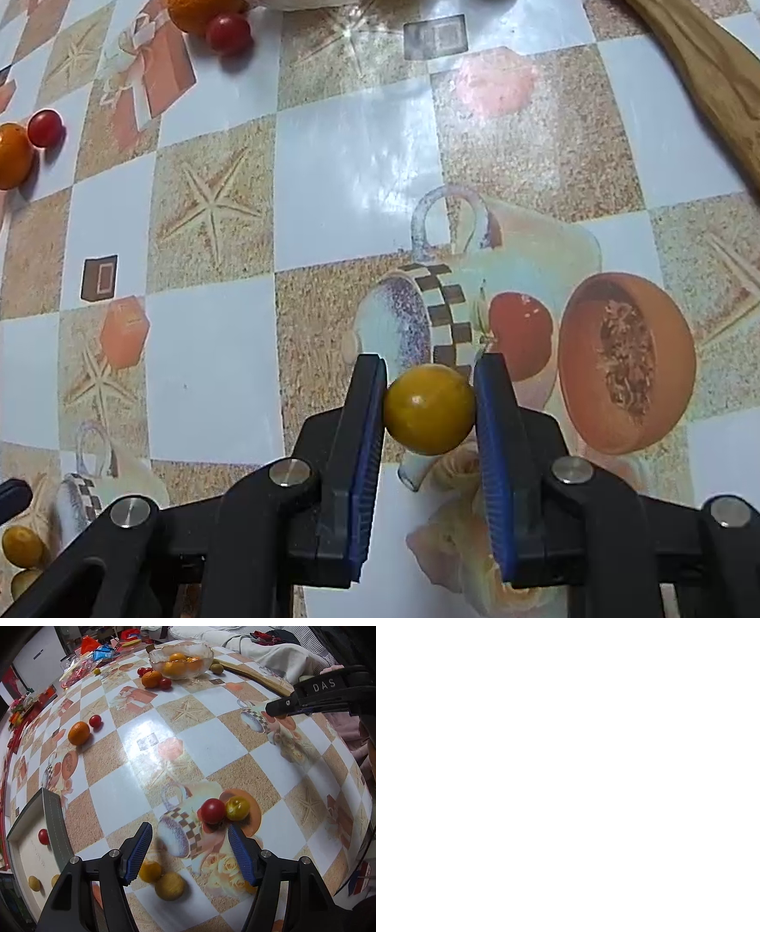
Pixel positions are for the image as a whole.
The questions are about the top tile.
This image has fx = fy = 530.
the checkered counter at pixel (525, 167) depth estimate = 6.3 inches
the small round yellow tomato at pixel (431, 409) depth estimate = 4.2 inches
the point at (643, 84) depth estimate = 5.9 inches
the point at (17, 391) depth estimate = 8.9 inches
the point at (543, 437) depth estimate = 3.5 inches
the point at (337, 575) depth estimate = 2.7 inches
